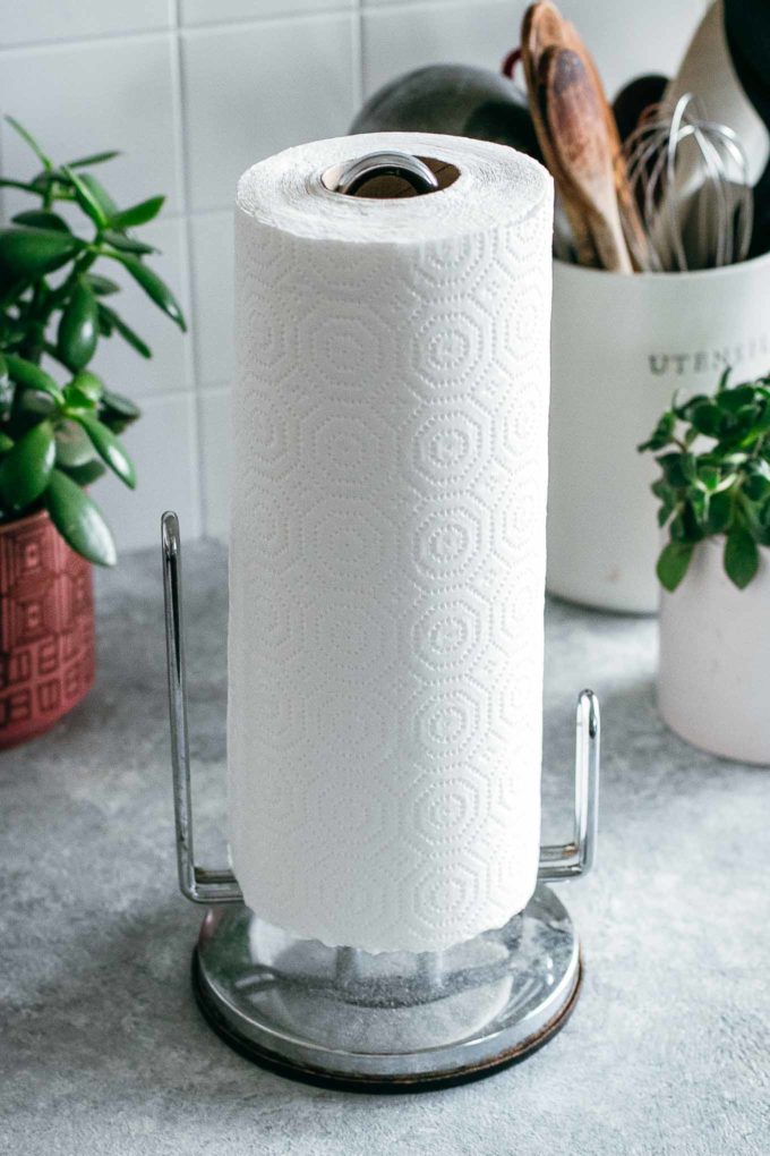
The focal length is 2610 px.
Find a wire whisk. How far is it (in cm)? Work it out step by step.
Position in the image: (690, 188)
Edges: (677, 101), (703, 268)
Size in pixels = √((703 - 677)² + (268 - 101)²) = 169 px
Real size ≈ 8.7 cm
Depth = focal length · real size / size in pixels = 2610 · 8.7 / 169 = 134.4 cm
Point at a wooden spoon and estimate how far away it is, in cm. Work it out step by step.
Position in the image: (584, 151)
Edges: (552, 47), (616, 271)
Size in pixels = √((616 - 552)² + (271 - 47)²) = 233 px
Real size ≈ 11.3 cm
Depth = focal length · real size / size in pixels = 2610 · 11.3 / 233 = 126.6 cm
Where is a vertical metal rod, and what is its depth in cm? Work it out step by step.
Position in the image: (178, 715)
Edges: (164, 515), (202, 900)
Size in pixels = √((202 - 164)² + (900 - 515)²) = 387 px
Real size ≈ 15.7 cm
Depth = focal length · real size / size in pixels = 2610 · 15.7 / 387 = 105.9 cm
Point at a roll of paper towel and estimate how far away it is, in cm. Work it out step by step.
Position in the image: (391, 543)
Edges: (378, 948), (396, 138)
Size in pixels = √((396 - 378)² + (948 - 138)²) = 810 px
Real size ≈ 29.9 cm
Depth = focal length · real size / size in pixels = 2610 · 29.9 / 810 = 96.3 cm
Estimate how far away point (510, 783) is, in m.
1.014
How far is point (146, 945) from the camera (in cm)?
112.4
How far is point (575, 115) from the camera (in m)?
1.250
